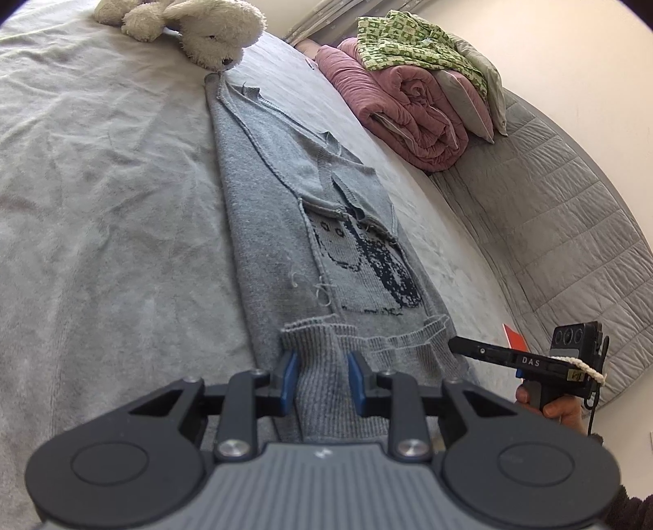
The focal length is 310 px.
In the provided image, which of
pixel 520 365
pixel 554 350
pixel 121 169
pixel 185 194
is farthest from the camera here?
pixel 554 350

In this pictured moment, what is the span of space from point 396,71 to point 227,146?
0.84m

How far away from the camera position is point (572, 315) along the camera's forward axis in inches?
27.88

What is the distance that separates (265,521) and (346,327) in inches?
6.43

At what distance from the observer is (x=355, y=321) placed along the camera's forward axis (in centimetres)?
23.4

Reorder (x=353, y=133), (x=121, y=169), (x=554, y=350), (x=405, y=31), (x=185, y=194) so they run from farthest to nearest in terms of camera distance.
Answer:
(x=405, y=31), (x=353, y=133), (x=554, y=350), (x=185, y=194), (x=121, y=169)

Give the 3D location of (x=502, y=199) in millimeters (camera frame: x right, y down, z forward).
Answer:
(664, -321, 949)

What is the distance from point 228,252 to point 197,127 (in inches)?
5.56

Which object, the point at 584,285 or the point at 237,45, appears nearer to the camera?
the point at 237,45

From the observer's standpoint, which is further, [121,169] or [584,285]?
[584,285]

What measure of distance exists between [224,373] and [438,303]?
298mm

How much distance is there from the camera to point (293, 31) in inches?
62.30

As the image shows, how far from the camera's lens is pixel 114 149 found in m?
0.15

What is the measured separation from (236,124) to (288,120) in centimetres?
16.3

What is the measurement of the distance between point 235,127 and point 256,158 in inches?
1.79

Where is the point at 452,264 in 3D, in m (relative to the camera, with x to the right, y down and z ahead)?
(0.282, -0.048, 0.617)

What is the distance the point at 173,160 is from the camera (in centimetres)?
18.5

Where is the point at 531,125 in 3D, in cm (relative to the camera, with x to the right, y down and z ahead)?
(90.2, -69.6, 94.4)

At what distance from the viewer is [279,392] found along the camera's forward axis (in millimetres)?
100

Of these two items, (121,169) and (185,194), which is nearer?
(121,169)

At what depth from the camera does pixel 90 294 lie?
104 millimetres

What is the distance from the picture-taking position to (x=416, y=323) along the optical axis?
0.30m

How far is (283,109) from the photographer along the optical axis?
1.360 feet
